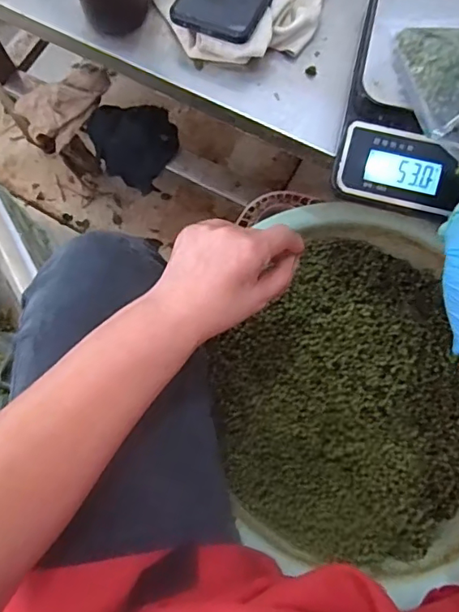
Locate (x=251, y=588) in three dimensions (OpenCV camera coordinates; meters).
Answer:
(0.017, 0.215, 0.422)

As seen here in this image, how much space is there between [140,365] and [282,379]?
0.824 ft

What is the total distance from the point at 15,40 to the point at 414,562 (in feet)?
2.779

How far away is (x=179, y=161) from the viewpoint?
70.0 centimetres

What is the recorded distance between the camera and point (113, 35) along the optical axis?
0.505m

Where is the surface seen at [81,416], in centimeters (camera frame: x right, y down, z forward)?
(-9.3, 6.9, 33.7)

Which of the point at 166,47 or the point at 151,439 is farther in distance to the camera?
the point at 166,47

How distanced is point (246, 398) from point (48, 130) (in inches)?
18.68

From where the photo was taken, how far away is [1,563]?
1.033 ft

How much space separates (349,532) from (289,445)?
0.099 meters

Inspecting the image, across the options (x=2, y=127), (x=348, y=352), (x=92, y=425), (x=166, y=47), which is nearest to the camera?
(x=92, y=425)

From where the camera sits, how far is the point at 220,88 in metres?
0.481

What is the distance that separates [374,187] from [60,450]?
314 millimetres

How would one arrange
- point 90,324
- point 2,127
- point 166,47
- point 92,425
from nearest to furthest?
point 92,425, point 90,324, point 166,47, point 2,127

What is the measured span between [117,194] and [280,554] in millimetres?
650

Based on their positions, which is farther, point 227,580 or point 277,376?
point 277,376

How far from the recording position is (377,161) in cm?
43.4

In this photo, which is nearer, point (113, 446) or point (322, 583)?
point (113, 446)

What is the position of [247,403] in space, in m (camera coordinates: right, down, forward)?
(0.019, 0.100, 0.555)

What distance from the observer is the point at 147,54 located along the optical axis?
0.491 m

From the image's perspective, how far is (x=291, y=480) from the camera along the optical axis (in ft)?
1.902

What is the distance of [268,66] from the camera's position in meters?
0.488

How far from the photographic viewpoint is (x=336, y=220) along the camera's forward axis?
573 millimetres
